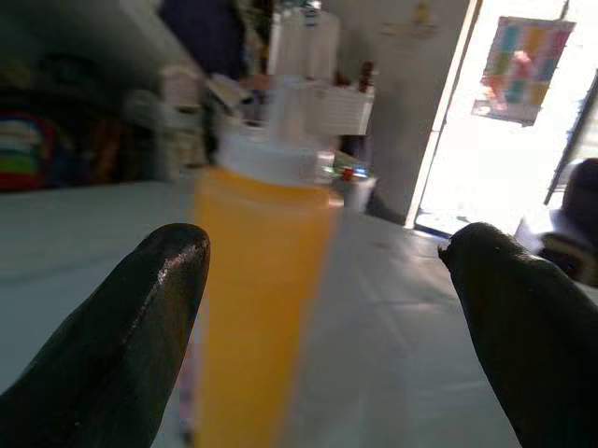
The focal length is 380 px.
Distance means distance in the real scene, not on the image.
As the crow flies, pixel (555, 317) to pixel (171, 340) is 70 mm.
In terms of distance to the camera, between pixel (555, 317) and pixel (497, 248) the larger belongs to pixel (497, 248).
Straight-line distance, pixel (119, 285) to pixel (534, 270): 79 mm.
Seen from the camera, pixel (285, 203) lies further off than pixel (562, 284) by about 67 mm.
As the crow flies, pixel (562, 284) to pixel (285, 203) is 88 mm.
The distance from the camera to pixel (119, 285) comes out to 68 mm.
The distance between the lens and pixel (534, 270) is 74 mm.
